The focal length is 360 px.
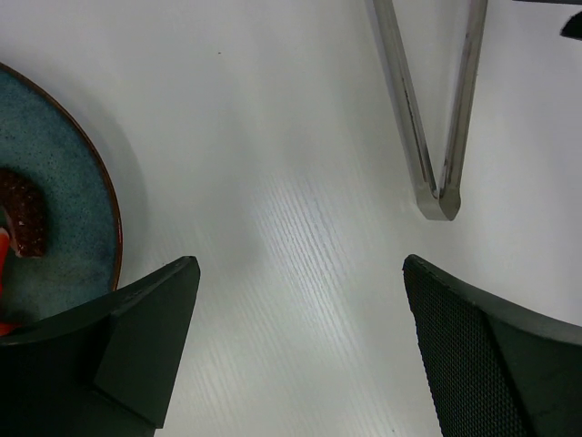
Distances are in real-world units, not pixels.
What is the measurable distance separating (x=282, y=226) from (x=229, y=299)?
6.1cm

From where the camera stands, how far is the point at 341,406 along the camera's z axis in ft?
0.87

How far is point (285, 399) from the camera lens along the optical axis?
0.25 metres

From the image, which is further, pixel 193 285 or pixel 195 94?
pixel 195 94

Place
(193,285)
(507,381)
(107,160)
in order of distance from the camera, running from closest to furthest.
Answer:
(507,381), (193,285), (107,160)

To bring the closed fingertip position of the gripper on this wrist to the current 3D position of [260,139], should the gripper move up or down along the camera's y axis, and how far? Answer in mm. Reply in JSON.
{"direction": "up", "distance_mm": 74}

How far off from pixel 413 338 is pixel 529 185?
177 millimetres

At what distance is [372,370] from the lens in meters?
0.27

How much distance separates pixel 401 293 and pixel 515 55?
0.24 metres

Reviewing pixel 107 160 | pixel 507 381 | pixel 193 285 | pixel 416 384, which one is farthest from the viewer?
pixel 416 384

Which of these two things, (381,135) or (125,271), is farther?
(381,135)

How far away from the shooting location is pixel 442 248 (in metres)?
0.29

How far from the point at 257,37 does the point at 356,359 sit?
24.5 centimetres

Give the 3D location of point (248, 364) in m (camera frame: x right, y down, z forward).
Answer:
(-0.032, 0.100, 0.244)

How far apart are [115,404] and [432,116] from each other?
287 mm

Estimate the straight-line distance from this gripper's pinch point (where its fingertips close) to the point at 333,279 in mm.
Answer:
120

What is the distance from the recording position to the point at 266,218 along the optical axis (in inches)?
9.79

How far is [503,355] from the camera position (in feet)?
0.25

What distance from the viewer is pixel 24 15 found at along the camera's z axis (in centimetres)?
20.7

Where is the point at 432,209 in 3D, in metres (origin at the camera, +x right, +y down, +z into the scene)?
(0.106, -0.007, 0.276)

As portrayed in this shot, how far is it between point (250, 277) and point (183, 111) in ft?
0.39

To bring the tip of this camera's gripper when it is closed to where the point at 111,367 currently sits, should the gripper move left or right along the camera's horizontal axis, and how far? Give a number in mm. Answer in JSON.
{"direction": "left", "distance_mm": 45}

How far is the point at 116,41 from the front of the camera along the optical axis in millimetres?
221

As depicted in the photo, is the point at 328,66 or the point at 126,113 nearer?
the point at 126,113

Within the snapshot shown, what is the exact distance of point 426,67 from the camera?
0.29 m

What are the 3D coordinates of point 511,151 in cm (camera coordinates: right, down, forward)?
(19.3, -6.0, 31.4)

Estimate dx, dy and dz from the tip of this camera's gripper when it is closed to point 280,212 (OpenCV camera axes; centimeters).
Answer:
(-1.2, -2.4, 10.2)
